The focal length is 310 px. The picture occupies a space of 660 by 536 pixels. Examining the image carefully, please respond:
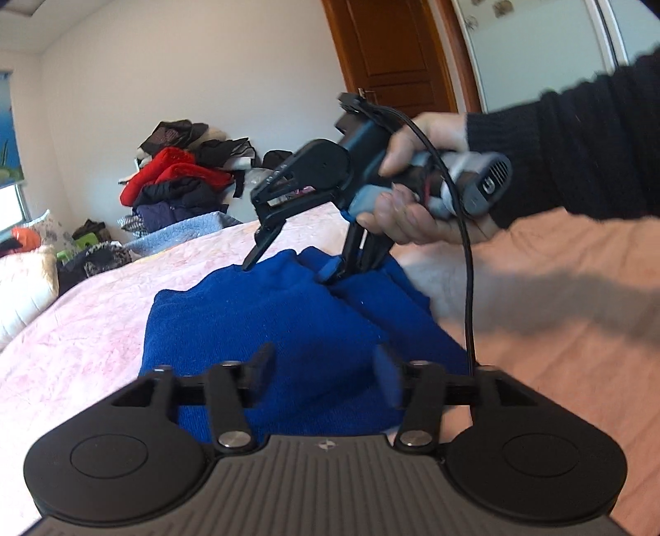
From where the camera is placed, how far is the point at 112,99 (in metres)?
1.779

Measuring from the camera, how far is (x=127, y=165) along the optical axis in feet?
6.640

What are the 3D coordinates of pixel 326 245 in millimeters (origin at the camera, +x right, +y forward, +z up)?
(-2, 422, 40)

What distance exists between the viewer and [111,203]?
6.988 feet

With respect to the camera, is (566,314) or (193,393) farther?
(566,314)

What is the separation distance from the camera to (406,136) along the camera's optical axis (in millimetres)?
190

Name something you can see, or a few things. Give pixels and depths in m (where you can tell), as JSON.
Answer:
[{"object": "dark sleeve", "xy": [578, 144], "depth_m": 0.124}, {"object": "blue knit", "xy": [288, 313]}, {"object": "pink sheet", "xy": [83, 330], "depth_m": 0.360}]

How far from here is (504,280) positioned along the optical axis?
243mm

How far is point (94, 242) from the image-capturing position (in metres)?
1.890

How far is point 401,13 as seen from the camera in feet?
5.798

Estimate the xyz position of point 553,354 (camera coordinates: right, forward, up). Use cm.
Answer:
(14.8, 15.6, -5.2)

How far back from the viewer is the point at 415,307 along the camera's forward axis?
21.7cm

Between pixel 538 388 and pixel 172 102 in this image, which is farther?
pixel 172 102

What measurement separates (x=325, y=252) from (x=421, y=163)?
225mm

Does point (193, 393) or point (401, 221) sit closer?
point (193, 393)

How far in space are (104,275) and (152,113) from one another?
2.009 m

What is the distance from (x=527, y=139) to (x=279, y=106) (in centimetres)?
225.0

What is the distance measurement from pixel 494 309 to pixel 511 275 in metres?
0.056
